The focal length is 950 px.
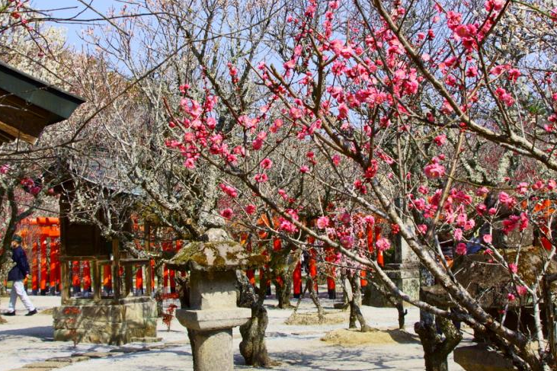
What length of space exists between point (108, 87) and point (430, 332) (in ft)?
25.0

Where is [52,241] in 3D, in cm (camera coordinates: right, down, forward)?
(-669, 163, 2847)

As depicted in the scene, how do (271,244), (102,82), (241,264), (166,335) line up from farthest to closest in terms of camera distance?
(166,335) > (102,82) > (271,244) > (241,264)

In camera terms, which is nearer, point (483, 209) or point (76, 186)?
point (483, 209)

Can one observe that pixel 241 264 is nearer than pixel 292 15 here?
Yes

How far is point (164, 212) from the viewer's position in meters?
13.7

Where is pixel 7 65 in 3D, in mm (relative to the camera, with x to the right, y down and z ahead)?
(-1491, -659, 5208)

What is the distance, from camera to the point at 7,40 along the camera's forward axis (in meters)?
18.8

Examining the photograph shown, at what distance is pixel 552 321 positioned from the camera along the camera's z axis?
4.11 m

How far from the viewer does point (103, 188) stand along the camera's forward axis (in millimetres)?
17329

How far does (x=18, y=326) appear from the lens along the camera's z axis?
20.9 metres

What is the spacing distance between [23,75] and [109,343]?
13.1 meters

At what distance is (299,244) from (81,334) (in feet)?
45.5

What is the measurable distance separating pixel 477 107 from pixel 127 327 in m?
10.1

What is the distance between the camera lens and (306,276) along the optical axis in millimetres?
13343

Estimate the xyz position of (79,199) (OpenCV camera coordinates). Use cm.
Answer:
(-354, 24, 1700)

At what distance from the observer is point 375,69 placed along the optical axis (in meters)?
6.13

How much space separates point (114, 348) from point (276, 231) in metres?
12.5

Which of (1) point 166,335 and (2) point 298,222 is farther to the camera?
(1) point 166,335

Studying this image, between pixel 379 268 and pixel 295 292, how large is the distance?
2239 cm

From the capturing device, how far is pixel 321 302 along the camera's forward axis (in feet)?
82.0

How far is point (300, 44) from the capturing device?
6513mm

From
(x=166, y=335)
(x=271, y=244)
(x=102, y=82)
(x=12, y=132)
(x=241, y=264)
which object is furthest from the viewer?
(x=166, y=335)
